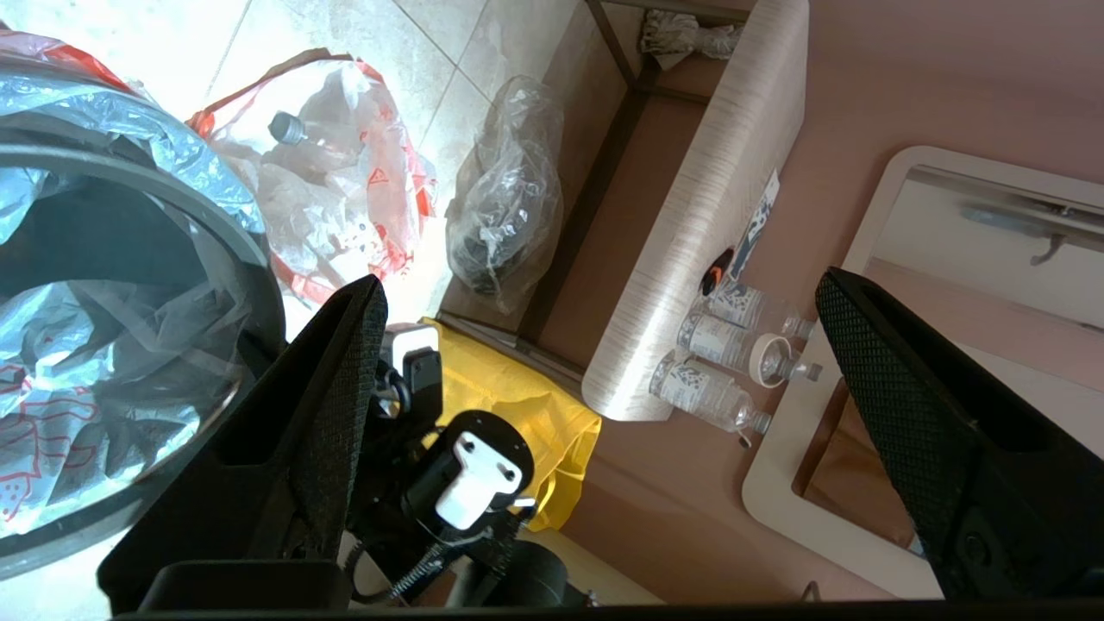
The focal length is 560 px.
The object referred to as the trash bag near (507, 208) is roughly 365 millimetres long.
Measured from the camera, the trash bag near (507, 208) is 858 millimetres away.
